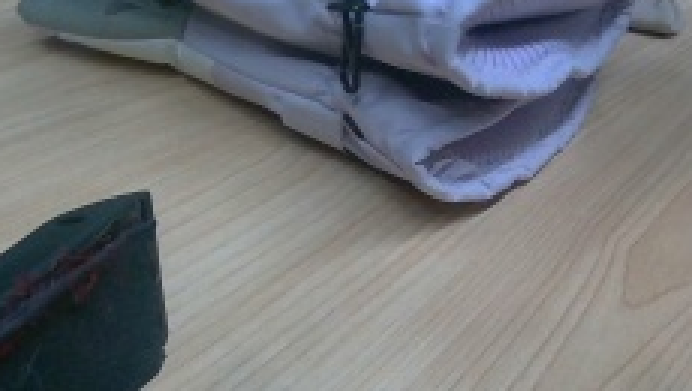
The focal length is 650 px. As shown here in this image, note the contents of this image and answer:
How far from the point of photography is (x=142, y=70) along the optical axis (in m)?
0.29

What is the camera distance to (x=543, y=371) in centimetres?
15.3

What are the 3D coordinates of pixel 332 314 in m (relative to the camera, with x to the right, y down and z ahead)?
(-0.003, 0.031, 0.172)

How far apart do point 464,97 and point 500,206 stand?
0.04 metres

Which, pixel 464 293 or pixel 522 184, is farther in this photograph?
pixel 522 184

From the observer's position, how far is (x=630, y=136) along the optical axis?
0.772ft

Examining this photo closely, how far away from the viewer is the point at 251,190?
0.710 feet

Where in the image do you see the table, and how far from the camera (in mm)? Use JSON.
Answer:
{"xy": [278, 335], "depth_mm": 166}

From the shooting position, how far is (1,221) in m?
0.21

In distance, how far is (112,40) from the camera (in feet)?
0.94

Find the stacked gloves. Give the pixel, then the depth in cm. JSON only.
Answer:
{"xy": [413, 31], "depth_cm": 18.3}

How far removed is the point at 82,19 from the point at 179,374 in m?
0.19

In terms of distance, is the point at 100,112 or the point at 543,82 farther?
the point at 100,112

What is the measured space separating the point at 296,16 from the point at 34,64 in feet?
0.47

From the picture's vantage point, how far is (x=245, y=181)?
221mm

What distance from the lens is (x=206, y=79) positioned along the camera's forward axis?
270 millimetres

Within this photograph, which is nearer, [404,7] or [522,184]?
[404,7]

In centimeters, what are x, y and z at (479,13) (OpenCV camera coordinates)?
(3.8, -5.2, 18.2)

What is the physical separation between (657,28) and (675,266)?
0.17 m
